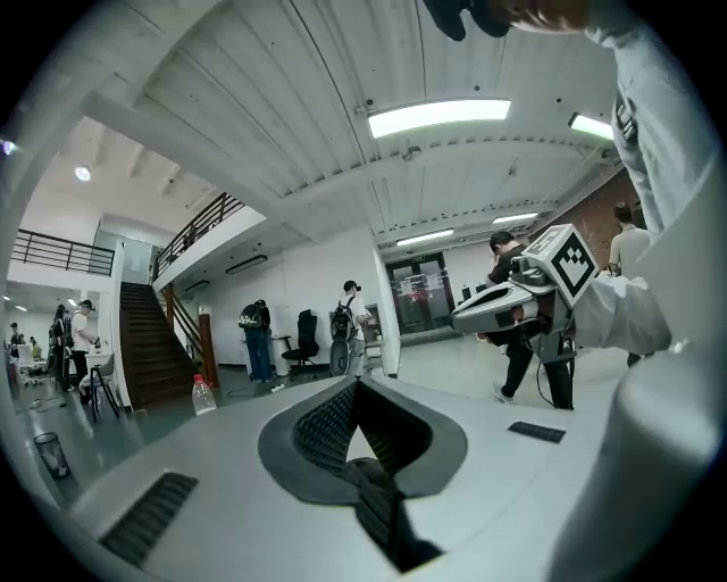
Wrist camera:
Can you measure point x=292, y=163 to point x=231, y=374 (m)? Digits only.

4.31

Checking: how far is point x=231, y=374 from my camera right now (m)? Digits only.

3.13

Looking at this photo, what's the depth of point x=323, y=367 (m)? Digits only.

3.12

